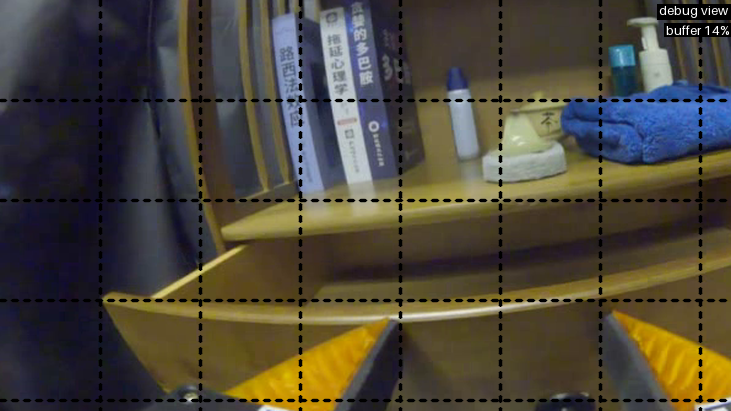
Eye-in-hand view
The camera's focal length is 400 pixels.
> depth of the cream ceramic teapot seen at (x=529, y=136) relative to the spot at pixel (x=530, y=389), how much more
16.6cm
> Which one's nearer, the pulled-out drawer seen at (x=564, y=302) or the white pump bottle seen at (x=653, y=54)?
the pulled-out drawer
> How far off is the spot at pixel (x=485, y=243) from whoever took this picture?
44.7cm
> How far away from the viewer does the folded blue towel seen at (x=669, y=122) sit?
23.6cm
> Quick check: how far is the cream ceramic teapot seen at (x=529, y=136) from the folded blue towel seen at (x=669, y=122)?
12.0cm
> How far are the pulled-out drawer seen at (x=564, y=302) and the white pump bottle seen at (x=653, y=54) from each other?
48.5cm
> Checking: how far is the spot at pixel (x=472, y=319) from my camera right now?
14.8cm
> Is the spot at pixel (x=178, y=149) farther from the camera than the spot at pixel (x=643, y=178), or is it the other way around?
the spot at pixel (x=178, y=149)
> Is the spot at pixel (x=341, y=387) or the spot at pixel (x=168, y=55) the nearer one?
the spot at pixel (x=341, y=387)
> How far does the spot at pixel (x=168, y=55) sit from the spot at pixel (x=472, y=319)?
75.7cm
